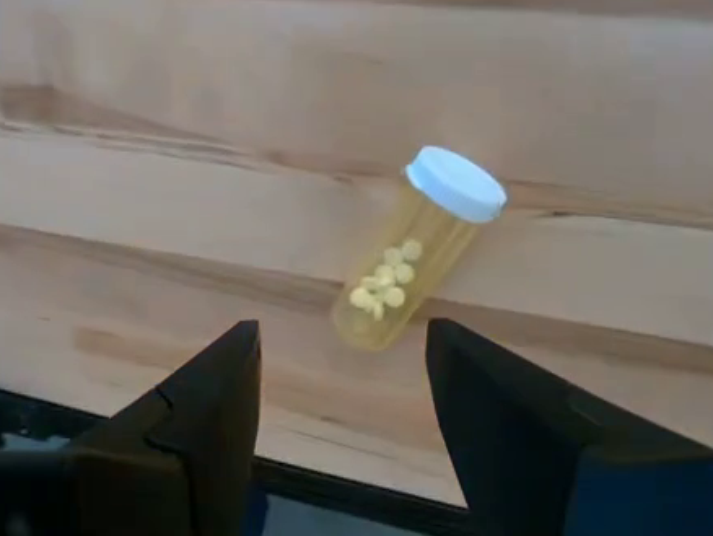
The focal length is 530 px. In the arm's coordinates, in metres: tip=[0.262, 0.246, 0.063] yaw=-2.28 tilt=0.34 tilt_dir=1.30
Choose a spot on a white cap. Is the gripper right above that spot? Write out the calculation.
White cap: at (458, 183)
Going straight down, the gripper lands at: (402, 209)
Error right in the image ~ 0.016 m
Error up in the image ~ 0.016 m
Image right, in the arm's axes = (cos(yaw), sin(yaw)) = (cos(-2.28), sin(-2.28)) = (-0.651, -0.759)
Image up, in the arm's axes = (-sin(yaw), cos(yaw)) = (0.759, -0.651)
Move = error right * image right + error up * image up = 0.016 * (-0.651, -0.759) + 0.016 * (0.759, -0.651) = (0.002, -0.023) m
Target = tip + move = (0.262, 0.246) + (0.002, -0.023) = (0.264, 0.223) m
Distance to move = sqrt(0.002**2 + (-0.023)**2) = 0.023 m
Lined up (within 0.02 m)? 0.023 >= 0.02, so no
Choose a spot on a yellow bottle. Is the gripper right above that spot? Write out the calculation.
Yellow bottle: at (411, 258)
Going straight down, the gripper lands at: (402, 209)
Error right in the image ~ 0.005 m
Error up in the image ~ -0.015 m
Image right, in the arm's axes = (cos(yaw), sin(yaw)) = (cos(-2.28), sin(-2.28)) = (-0.651, -0.759)
Image up, in the arm's axes = (-sin(yaw), cos(yaw)) = (0.759, -0.651)
Move = error right * image right + error up * image up = 0.005 * (-0.651, -0.759) + (-0.015) * (0.759, -0.651) = (-0.015, 0.006) m
Target = tip + move = (0.262, 0.246) + (-0.015, 0.006) = (0.247, 0.252) m
Distance to move = sqrt((-0.015)**2 + 0.006**2) = 0.016 m
Lined up (within 0.02 m)? 0.016 < 0.02, so yes
